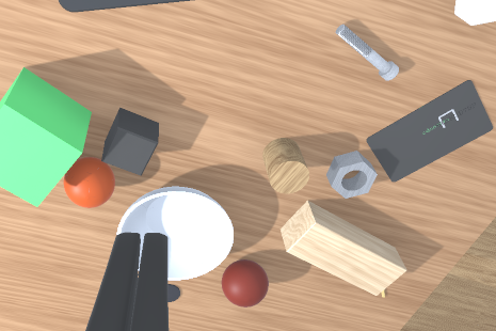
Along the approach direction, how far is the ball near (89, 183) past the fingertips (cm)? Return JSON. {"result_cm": 23.3}
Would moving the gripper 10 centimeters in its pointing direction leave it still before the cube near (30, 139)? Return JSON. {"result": true}
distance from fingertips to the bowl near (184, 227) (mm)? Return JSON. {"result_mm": 356}
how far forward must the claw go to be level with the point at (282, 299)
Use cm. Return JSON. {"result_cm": 27.2}
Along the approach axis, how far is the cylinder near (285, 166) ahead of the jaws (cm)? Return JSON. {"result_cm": 24.3}
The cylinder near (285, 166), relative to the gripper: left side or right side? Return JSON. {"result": "right"}
